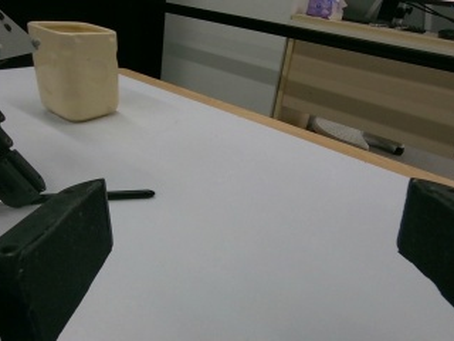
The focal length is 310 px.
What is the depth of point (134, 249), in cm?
22.5
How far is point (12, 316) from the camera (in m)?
0.057
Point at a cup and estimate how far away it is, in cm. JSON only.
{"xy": [74, 58], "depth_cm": 36.0}
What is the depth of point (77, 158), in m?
0.323
